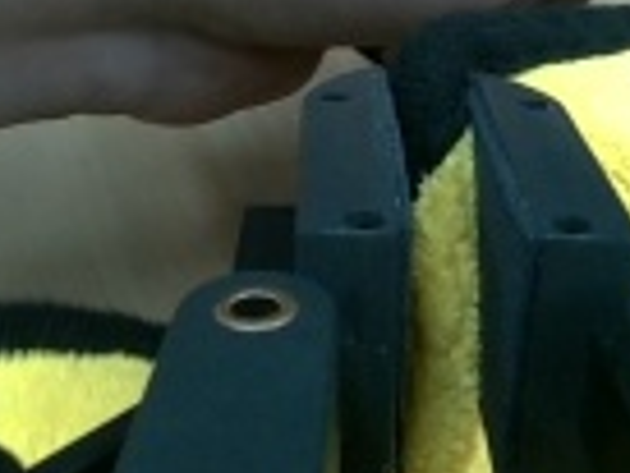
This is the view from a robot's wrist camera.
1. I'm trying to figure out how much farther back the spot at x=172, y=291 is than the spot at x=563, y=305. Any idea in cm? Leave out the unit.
13.6
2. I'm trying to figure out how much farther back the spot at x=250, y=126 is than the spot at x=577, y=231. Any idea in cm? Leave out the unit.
16.3
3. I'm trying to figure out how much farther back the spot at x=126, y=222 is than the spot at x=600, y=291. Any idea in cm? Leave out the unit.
14.4
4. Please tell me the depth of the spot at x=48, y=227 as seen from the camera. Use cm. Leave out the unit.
21.9
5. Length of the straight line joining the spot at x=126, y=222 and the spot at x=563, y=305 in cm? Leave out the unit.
15.6
